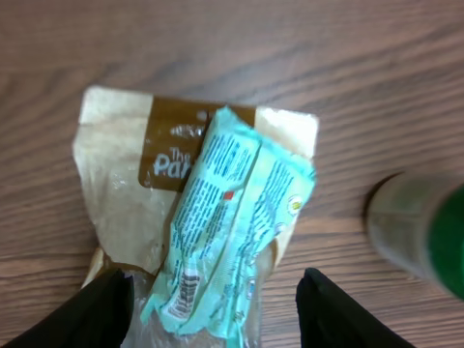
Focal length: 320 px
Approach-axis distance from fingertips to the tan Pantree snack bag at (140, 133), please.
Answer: 11.4 cm
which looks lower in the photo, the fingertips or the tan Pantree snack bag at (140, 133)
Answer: the fingertips
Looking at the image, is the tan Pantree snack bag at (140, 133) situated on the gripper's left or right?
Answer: left
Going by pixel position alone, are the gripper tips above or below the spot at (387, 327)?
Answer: above
